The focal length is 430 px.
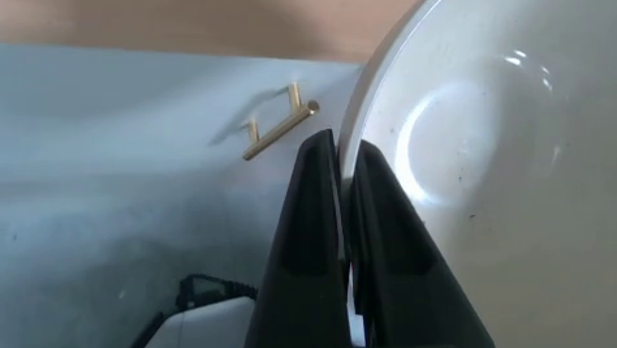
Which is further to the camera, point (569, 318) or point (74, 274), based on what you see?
point (74, 274)

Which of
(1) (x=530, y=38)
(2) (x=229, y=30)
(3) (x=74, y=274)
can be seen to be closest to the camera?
(1) (x=530, y=38)

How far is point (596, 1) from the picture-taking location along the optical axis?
137 mm

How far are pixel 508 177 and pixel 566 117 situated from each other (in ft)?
0.10

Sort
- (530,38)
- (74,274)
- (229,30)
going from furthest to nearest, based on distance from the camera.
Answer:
(74,274)
(229,30)
(530,38)

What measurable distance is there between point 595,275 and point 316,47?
0.17 meters

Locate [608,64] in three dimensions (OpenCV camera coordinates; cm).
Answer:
(10.8, -4.0, 15.1)

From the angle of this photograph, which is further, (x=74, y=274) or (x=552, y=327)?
(x=74, y=274)

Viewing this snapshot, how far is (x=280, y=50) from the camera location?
0.717 ft

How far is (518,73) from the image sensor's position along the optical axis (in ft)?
0.52

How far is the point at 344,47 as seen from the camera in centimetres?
24.0

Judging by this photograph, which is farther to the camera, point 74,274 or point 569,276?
point 74,274

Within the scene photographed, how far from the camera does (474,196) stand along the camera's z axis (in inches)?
6.75

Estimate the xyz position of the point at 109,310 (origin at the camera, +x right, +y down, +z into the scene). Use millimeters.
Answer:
(-394, 271, 840)

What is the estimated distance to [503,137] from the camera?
6.57 inches

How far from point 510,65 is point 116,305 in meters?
0.88

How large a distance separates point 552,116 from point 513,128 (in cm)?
1.5

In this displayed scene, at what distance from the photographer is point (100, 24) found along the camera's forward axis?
17.3 cm

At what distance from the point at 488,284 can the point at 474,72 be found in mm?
81

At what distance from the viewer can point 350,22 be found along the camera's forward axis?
24.7 centimetres

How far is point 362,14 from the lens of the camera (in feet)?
0.83

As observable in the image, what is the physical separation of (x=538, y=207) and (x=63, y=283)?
0.87 metres

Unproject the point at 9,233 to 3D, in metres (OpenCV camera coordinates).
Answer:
(-0.552, 0.110, 0.776)
